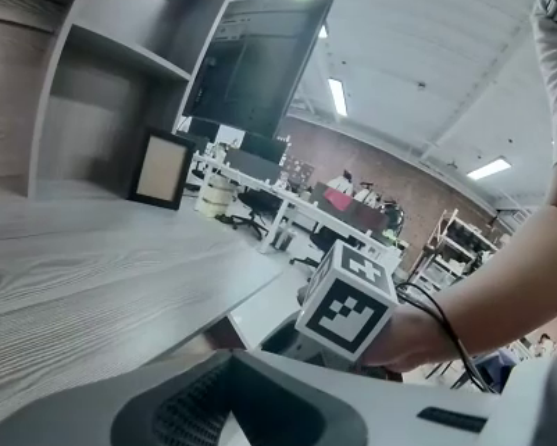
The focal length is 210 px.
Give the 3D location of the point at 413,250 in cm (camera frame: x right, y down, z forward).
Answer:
(302.1, 55.4, 447.5)

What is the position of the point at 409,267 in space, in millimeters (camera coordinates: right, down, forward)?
(2966, 925, 4495)

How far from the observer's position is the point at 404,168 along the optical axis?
14.635ft

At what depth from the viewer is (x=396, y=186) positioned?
4521 mm

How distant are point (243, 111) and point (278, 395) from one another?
3.205ft

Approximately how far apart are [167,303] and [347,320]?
0.542ft

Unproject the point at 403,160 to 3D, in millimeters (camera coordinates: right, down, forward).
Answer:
(2779, -1383, 4472)

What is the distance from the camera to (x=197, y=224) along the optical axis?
40.7 centimetres

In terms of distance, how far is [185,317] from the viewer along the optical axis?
6.61 inches

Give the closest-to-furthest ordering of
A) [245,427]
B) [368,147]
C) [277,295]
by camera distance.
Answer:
1. [245,427]
2. [277,295]
3. [368,147]

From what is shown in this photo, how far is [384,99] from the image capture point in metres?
3.360

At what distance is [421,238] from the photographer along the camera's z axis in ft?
14.473

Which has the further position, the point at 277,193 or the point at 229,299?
the point at 277,193

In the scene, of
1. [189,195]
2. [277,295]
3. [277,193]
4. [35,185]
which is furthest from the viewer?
[189,195]

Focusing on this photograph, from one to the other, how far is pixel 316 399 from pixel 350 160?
5197mm

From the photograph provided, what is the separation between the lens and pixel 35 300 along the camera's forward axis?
0.280 feet

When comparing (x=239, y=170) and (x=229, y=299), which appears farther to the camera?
(x=239, y=170)

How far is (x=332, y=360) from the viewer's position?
17.3 centimetres

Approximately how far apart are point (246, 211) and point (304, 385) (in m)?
3.755

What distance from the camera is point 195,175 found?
3.974 meters

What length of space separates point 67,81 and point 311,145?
5111mm

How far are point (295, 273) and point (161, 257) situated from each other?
2.430m
